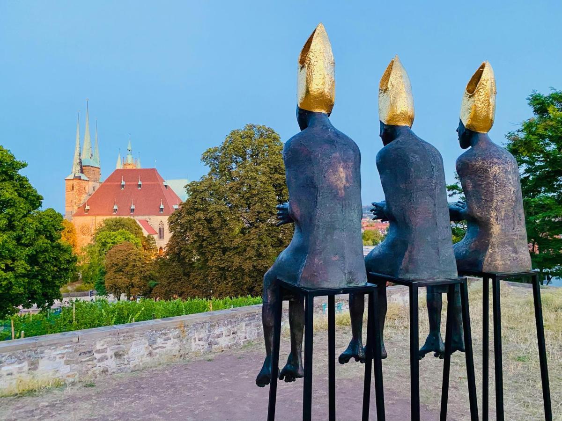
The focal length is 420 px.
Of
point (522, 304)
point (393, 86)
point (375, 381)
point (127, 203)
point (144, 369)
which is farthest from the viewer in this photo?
point (127, 203)

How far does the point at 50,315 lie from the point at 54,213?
9765mm

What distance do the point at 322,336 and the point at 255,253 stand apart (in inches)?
323

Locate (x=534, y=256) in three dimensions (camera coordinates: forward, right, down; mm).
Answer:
(15156, 9199, 1676)

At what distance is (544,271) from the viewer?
15836 mm

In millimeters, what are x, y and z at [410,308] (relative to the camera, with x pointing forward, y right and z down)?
(3049, 947, 721)

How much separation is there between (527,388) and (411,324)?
397 cm

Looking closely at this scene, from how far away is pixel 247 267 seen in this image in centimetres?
1658

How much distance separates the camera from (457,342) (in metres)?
3.73

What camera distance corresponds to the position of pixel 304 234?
299cm

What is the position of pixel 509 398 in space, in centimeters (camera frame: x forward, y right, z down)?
(545, 299, 246)

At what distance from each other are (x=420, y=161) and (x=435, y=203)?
356 mm

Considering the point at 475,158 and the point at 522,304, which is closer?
the point at 475,158

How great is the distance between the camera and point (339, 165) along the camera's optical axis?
3033mm

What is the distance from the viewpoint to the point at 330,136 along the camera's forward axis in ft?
10.2

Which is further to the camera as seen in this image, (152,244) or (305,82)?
(152,244)

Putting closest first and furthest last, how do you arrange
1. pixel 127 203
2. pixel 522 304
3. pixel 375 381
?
pixel 375 381
pixel 522 304
pixel 127 203

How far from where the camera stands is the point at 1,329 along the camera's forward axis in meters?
6.98

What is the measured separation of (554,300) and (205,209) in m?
13.1

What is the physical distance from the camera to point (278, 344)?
3.11 metres

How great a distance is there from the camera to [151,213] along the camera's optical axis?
60.2 meters

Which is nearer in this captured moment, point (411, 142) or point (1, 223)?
point (411, 142)

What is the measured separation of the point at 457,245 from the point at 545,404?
1556 millimetres
